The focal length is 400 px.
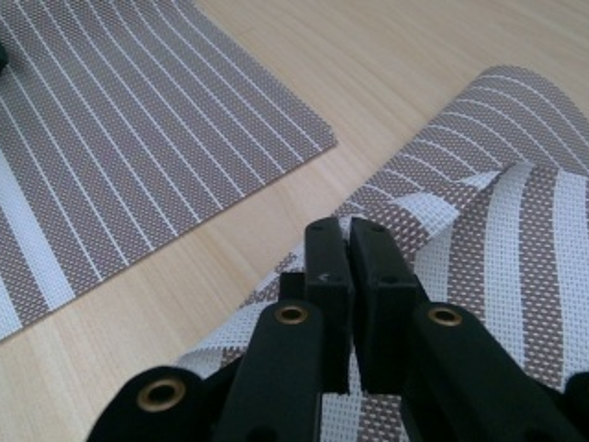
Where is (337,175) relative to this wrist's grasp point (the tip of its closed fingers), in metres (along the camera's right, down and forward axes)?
(0.012, -0.031, 0.104)

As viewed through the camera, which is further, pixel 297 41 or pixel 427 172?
pixel 297 41

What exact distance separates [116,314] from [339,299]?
0.443 feet

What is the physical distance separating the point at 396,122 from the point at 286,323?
0.197 meters

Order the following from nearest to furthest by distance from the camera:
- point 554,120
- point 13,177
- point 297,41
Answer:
point 13,177 → point 554,120 → point 297,41

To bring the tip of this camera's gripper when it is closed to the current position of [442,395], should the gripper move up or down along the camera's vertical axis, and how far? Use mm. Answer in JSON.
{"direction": "down", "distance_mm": 18}

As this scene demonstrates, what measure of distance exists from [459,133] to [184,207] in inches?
6.28

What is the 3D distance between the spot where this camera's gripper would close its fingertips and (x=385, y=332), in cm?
4.1

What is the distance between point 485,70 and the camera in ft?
0.860

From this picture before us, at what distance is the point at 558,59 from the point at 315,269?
289mm

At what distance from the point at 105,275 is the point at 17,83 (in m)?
0.152

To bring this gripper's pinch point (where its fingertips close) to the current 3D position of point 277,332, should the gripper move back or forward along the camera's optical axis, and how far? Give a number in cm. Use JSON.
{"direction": "back", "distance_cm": 4.6}

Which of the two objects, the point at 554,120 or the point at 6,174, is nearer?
the point at 6,174

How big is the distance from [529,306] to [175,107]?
0.212 m

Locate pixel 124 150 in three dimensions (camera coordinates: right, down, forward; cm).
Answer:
(-9.4, -3.9, 22.1)

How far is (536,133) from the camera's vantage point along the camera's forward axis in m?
0.233

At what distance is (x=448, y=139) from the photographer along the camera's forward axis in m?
0.227

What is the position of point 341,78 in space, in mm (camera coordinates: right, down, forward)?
(30, -92, 257)

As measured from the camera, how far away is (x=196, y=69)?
25.7 cm

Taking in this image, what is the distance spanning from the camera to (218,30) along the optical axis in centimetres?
27.9

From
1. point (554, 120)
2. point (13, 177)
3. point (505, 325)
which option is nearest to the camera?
point (505, 325)

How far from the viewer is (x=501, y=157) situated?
0.222m

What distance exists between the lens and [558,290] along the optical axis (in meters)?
0.169

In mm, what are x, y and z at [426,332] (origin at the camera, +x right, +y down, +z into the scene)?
(21, 18, 65)

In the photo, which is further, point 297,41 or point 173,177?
point 297,41

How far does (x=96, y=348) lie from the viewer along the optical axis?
0.168m

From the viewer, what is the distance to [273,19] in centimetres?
28.9
